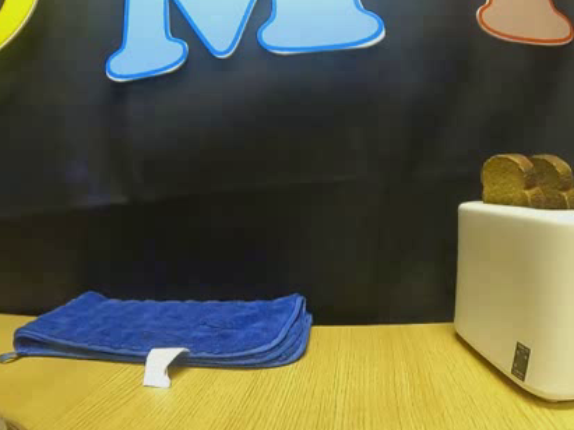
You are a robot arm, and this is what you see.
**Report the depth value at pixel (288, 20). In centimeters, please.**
That's 49.2 cm.

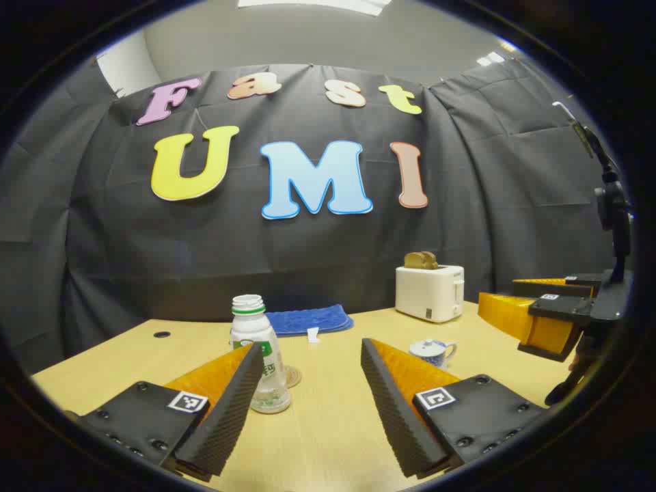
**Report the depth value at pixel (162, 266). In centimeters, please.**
That's 59.6 cm.

